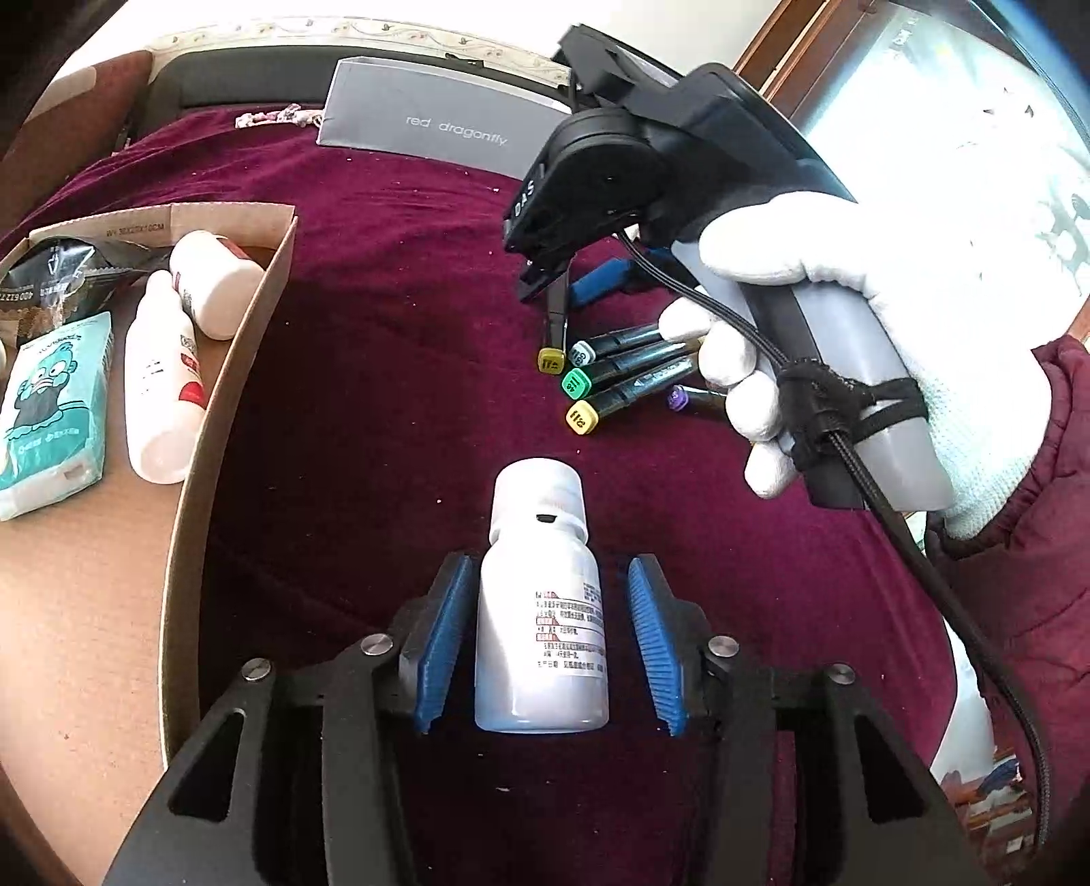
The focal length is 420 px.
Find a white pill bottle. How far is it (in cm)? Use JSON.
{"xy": [539, 610], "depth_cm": 9.2}
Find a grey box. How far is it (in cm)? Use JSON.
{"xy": [376, 121], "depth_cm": 28.0}
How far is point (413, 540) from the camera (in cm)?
12.4
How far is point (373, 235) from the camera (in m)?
0.214
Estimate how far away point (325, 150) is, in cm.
26.6
